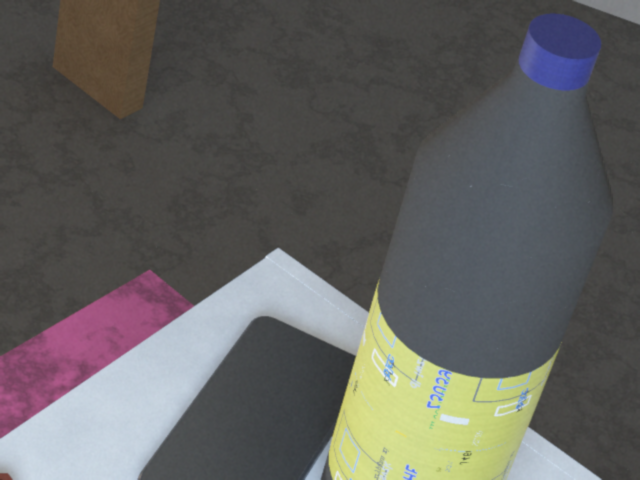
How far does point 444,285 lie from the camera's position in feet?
2.570

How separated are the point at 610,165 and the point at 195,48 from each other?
30.10 inches

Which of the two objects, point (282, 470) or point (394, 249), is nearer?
point (394, 249)

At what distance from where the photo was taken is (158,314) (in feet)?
5.741

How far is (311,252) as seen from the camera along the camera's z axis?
2.937 m

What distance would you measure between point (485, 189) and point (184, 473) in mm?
261

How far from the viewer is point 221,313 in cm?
103.1

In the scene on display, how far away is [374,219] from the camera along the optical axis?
3.025 m

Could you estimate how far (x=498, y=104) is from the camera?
755mm

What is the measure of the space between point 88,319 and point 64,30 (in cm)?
143.8

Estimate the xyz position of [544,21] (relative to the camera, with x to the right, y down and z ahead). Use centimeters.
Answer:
(9.1, -8.8, 74.5)

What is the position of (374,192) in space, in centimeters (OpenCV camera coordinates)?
(9.1, -7.9, 307.5)

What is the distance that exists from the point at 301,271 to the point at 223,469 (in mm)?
168

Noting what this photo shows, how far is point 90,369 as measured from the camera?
5.519 feet

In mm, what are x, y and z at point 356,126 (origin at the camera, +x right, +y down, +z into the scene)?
(63, -197, 3196)

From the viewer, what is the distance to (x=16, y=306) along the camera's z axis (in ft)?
8.947

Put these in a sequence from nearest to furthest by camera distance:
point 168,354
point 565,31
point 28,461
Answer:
point 565,31 < point 28,461 < point 168,354

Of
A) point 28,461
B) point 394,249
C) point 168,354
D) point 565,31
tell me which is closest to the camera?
point 565,31

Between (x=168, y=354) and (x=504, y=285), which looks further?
(x=168, y=354)

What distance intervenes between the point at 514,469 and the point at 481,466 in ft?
0.439

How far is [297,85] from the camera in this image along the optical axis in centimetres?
324.9

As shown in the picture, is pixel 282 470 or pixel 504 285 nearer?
pixel 504 285

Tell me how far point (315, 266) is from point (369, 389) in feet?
6.771
